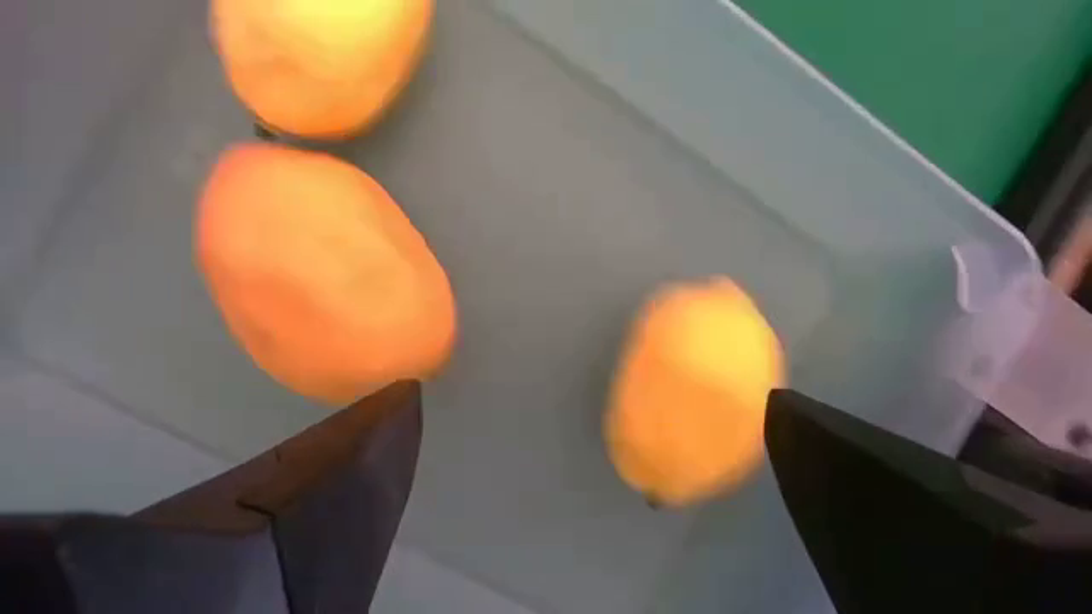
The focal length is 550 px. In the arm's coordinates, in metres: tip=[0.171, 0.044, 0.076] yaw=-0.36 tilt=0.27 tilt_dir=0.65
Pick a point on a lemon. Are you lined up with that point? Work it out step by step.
Lemon: pixel (693, 393)
Spot straight below the gripper: (543, 331)
Gap right in the image ≈ 0.036 m
Gap up in the image ≈ -0.011 m
Image right, in the arm's axes = (cos(yaw), sin(yaw)) = (cos(-0.36), sin(-0.36)) = (0.936, -0.352)
Image up, in the arm's axes = (-sin(yaw), cos(yaw)) = (0.352, 0.936)
Move = gap right × image right + gap up × image up = 0.036 × (0.936, -0.352) + (-0.011) × (0.352, 0.936) = (0.030, -0.023) m
Goal = tip + move = (0.171, 0.044) + (0.030, -0.023) = (0.201, 0.021) m
Distance to move = √(0.030² + (-0.023)²) = 0.038 m
Lined up (within 0.02 m)? 0.038 ≥ 0.02, so no
